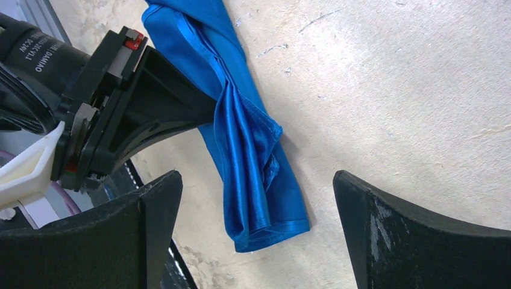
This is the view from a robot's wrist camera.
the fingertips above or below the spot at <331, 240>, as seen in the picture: Above.
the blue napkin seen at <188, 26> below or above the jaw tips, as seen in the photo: Above.
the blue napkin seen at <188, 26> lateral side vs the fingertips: Left.
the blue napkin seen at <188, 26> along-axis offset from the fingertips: 14.3 cm.
